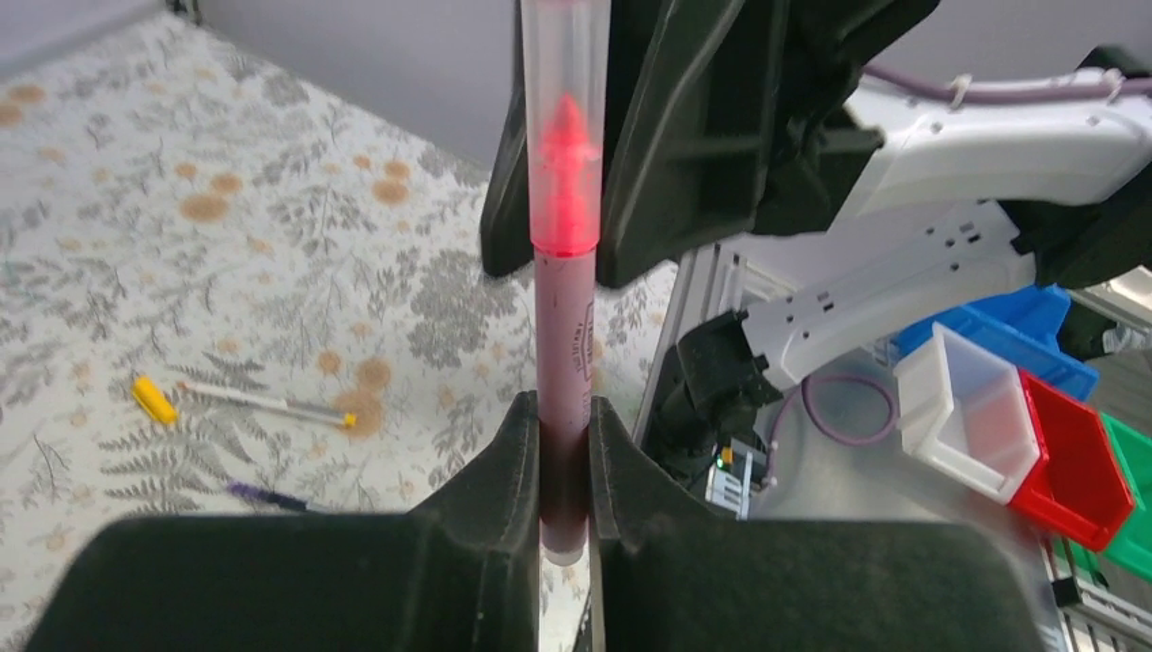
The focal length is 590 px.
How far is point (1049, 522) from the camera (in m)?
0.657
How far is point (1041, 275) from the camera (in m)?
0.383
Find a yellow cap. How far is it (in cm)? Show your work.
Pixel: (150, 397)
Edges: (134, 383), (173, 421)
Span in the image = √((173 - 134)² + (421 - 383)²) = 54 px
True span ≈ 4.1 cm
Distance from the camera = focal length × true span / span in the image = 590 × 4.1 / 54 = 44.8 cm
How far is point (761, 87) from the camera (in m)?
0.159
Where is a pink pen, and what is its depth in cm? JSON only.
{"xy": [565, 313], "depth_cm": 10.5}
